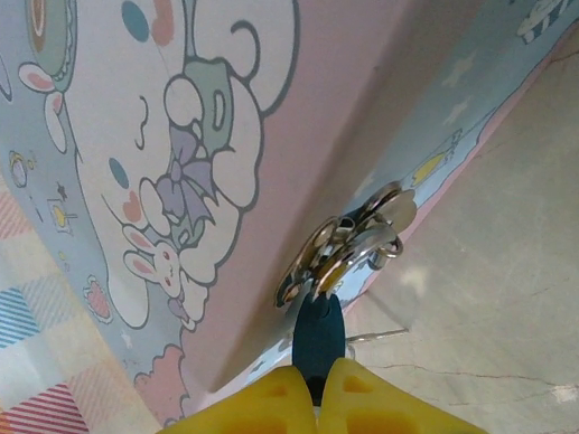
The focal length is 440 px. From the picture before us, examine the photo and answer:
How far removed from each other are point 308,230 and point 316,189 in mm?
10

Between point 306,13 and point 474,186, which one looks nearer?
point 306,13

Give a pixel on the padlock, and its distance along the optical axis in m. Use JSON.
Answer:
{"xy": [348, 248], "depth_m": 0.084}

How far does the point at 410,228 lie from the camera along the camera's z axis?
0.132 meters

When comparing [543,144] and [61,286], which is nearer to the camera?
[543,144]

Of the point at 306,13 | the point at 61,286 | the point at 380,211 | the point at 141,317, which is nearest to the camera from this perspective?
the point at 306,13

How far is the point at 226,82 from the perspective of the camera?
62mm

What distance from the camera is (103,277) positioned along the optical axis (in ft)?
0.408

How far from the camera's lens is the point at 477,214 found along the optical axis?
0.119 m

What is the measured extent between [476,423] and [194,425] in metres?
0.111

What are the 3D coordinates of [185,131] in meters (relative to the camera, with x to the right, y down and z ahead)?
(-0.017, -0.014, 0.073)

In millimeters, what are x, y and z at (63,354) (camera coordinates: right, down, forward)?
(-300, 182, 590)

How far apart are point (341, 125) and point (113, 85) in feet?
0.174

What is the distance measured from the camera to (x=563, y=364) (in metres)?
0.114

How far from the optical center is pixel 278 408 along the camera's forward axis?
0.237 ft

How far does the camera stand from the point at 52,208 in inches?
5.46

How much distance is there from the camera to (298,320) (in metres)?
0.095

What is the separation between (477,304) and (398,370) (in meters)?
0.047
